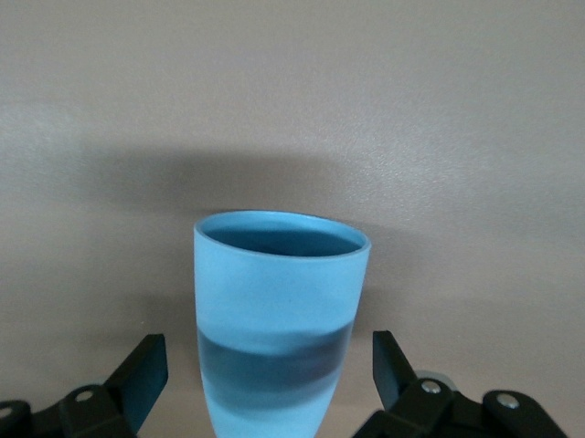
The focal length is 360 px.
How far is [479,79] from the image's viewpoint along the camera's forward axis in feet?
0.622

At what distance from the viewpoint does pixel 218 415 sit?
0.161 metres

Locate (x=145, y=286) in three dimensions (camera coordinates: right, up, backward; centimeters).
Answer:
(-8.6, -3.8, -20.4)

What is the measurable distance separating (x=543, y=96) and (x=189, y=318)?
23.3 cm

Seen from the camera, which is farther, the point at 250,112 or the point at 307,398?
the point at 250,112

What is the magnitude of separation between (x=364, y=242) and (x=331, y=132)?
0.063 metres

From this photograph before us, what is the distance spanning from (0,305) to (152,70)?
0.163 meters

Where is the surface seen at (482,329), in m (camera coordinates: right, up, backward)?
(0.109, -0.064, -0.204)

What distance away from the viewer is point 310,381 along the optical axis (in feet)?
0.495

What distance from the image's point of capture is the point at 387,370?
130 millimetres

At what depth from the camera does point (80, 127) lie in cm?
19.5

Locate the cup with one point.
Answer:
(279, 319)

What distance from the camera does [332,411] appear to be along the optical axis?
21.0cm

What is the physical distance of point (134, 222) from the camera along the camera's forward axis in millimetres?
200

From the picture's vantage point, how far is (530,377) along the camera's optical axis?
0.206 metres

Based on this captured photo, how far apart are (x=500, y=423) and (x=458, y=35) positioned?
183mm

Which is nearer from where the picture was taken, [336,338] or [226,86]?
[336,338]
